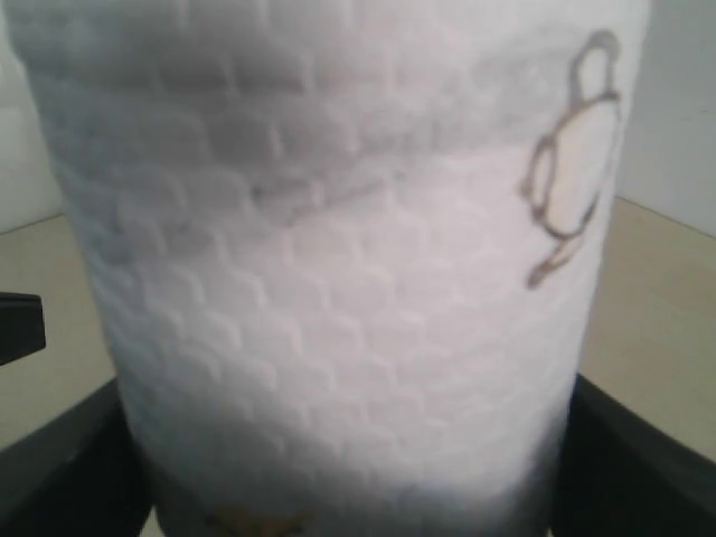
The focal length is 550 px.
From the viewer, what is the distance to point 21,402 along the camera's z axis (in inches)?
17.08

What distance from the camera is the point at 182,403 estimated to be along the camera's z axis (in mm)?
69

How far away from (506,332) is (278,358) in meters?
0.028

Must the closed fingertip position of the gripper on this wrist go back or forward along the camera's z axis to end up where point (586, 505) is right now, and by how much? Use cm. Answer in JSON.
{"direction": "back", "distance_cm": 2.8}

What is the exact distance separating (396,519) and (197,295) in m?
0.040

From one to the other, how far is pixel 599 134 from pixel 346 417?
1.72 inches

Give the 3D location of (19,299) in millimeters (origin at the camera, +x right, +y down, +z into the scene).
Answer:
(-148, 23, 244)

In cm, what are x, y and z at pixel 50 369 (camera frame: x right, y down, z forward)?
(-25.3, 10.2, 46.1)

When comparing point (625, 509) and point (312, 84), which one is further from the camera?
point (625, 509)

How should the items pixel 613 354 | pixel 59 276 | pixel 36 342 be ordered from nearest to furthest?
pixel 36 342 < pixel 613 354 < pixel 59 276

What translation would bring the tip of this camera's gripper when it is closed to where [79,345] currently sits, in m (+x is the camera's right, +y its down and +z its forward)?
(-0.239, 0.054, 0.362)

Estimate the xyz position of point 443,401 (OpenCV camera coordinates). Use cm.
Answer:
(1.1, 1.9, 6.8)

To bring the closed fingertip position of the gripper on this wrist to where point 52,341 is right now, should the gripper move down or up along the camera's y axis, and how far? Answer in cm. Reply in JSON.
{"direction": "down", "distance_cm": 5.2}

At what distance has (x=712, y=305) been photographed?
458 mm

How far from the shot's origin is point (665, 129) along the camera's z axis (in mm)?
536

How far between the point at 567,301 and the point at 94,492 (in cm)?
7.2

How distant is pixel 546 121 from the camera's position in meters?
0.058

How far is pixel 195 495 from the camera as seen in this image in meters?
0.076

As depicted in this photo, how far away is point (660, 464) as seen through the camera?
77 millimetres

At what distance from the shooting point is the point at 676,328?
441 mm

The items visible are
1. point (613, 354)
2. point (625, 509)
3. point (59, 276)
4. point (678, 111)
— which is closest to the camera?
point (625, 509)

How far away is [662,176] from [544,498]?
1.808 feet

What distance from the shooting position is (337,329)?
0.200ft

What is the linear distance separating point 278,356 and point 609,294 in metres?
0.477

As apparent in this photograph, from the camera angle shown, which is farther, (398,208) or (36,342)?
(36,342)

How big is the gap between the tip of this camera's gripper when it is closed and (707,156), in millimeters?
520

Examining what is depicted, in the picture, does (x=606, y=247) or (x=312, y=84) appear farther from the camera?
(x=606, y=247)
